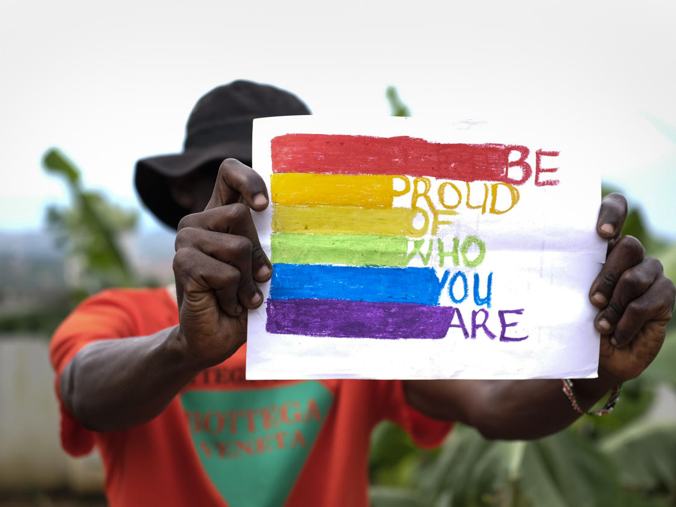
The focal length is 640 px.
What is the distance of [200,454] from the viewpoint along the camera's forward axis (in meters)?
1.27

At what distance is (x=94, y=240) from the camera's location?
3.14 m

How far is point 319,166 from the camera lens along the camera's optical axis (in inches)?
37.5

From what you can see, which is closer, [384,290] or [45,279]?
[384,290]

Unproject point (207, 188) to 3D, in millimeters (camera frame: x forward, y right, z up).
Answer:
(1395, -287, 143)

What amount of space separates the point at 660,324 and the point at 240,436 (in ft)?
2.63

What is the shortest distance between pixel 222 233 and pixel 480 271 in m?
0.40

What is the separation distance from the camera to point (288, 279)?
95cm

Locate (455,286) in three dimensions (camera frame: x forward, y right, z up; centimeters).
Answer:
(98, 18, -5)

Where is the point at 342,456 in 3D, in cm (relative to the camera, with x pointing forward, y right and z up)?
(136, 1, -43)

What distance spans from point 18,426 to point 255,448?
4.76 meters

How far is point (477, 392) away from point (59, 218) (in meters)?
3.61

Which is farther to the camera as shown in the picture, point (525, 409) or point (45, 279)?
point (45, 279)

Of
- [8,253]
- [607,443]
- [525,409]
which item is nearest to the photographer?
[525,409]

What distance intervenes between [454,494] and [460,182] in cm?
177

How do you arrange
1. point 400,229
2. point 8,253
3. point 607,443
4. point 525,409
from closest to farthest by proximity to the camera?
point 400,229 → point 525,409 → point 607,443 → point 8,253

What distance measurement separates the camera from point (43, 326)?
519 centimetres

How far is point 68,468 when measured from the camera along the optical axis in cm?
535

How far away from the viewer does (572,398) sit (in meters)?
1.13

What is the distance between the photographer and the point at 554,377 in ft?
3.31

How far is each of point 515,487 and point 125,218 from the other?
13.2 feet

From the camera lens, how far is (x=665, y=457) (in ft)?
8.46

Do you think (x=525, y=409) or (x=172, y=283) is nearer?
(x=525, y=409)
